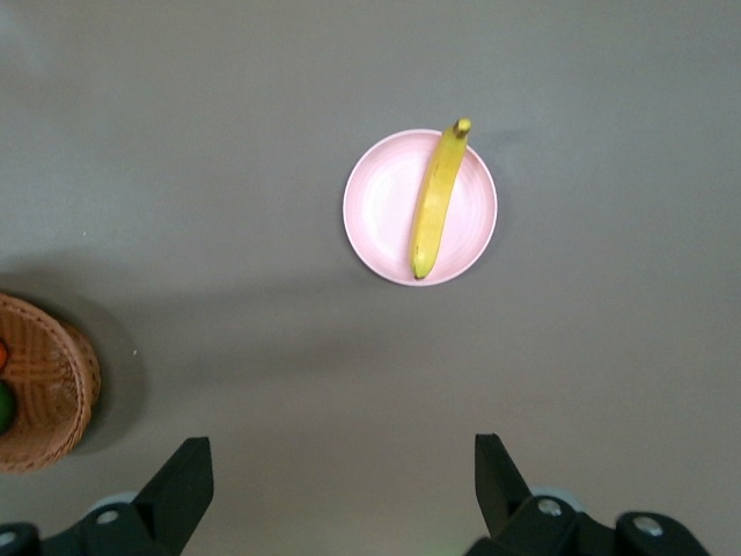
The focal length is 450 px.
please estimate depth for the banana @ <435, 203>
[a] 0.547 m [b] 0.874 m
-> [a] 0.547 m
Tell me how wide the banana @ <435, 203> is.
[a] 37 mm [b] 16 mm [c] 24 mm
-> [a] 37 mm
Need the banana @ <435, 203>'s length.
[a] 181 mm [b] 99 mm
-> [a] 181 mm
